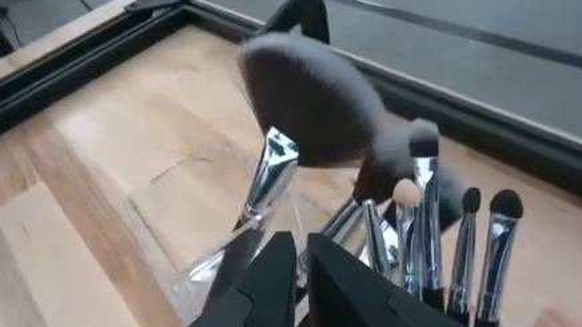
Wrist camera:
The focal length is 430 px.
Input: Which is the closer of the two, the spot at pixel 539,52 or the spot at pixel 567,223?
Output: The spot at pixel 567,223 is closer.
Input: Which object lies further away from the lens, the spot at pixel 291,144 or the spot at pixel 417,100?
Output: The more distant is the spot at pixel 417,100.
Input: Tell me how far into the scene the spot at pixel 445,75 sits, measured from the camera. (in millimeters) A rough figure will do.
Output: Approximately 1702 mm.
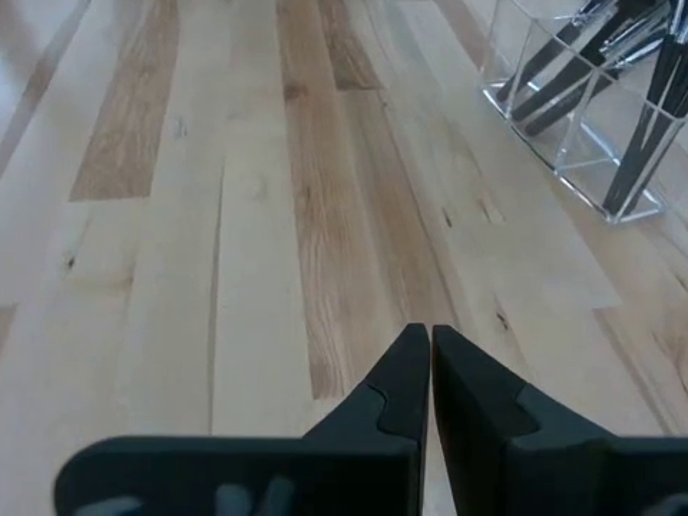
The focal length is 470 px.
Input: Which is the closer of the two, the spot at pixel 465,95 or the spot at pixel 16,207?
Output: The spot at pixel 16,207 is closer.
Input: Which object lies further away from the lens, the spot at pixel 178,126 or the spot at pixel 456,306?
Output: The more distant is the spot at pixel 178,126.
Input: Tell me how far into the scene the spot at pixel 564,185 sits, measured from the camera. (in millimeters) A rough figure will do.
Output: Approximately 310 mm.
